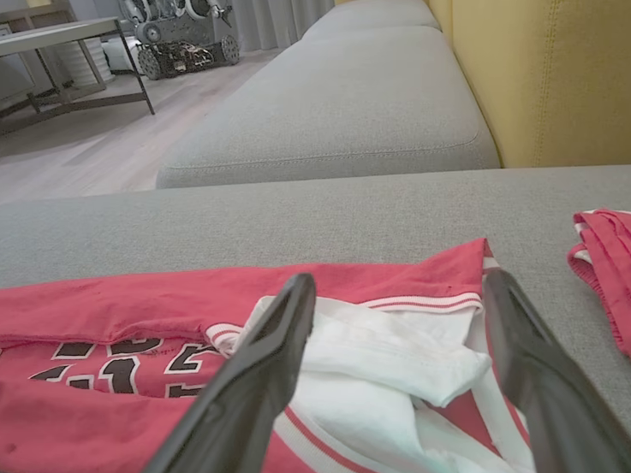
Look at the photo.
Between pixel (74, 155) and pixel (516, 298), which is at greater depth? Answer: Pixel (74, 155)
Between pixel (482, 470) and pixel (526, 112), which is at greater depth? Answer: Pixel (526, 112)
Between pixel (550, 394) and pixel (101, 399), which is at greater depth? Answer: Pixel (101, 399)
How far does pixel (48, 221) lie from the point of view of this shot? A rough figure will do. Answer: 52 cm
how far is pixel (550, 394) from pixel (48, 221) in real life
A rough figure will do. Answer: 56 cm
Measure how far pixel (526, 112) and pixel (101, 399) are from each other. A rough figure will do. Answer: 56 cm
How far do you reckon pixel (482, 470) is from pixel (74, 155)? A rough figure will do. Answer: 218 cm
